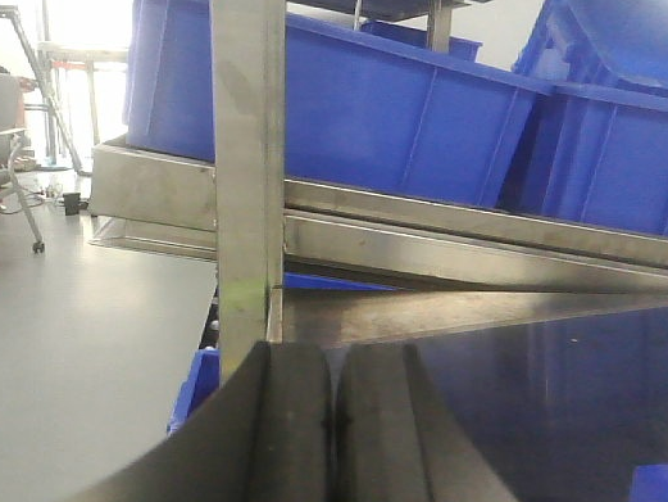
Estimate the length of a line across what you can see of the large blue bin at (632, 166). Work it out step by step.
Physical size ≈ 14.2 cm
Endpoints: (623, 227), (644, 94)
Apparent size = sqrt((644 - 623)^2 + (227 - 94)^2) = 135 px
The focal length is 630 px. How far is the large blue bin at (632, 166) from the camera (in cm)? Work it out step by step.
Distance = focal length * physical size / apparent size = 630 * 14.2 / 135 = 66.3 cm
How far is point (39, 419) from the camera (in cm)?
147.9
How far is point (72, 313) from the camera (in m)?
2.05
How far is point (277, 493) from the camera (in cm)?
7.4
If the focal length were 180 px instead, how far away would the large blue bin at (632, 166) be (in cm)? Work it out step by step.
Distance = focal length * physical size / apparent size = 180 * 14.2 / 135 = 18.9 cm
